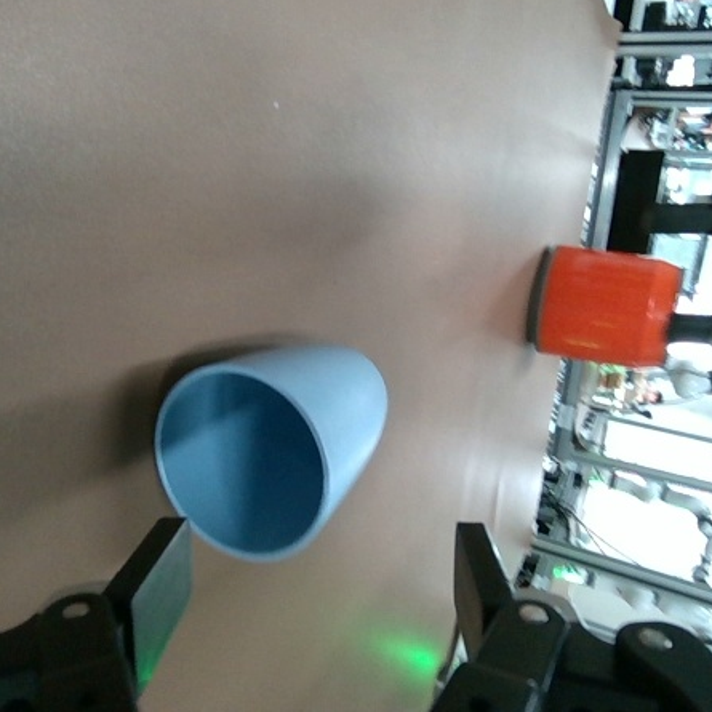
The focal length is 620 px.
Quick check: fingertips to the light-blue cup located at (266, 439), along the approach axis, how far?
Approximately 0.146 metres.
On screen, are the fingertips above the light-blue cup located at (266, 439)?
No.
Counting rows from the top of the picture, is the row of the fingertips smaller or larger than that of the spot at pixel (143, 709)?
Smaller.
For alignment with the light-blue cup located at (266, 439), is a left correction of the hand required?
yes
